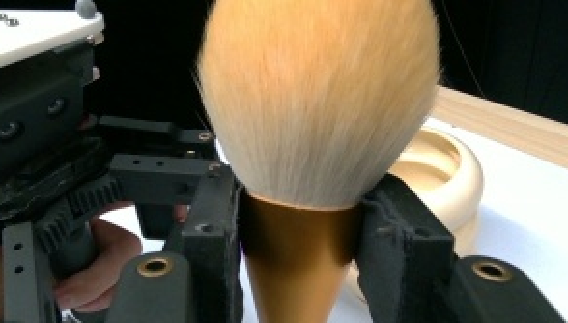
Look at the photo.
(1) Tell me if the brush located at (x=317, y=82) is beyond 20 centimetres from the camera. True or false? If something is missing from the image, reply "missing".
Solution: false
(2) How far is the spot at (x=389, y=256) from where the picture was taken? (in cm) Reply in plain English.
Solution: As far as I can tell, the spot at (x=389, y=256) is 7.8 centimetres from the camera.
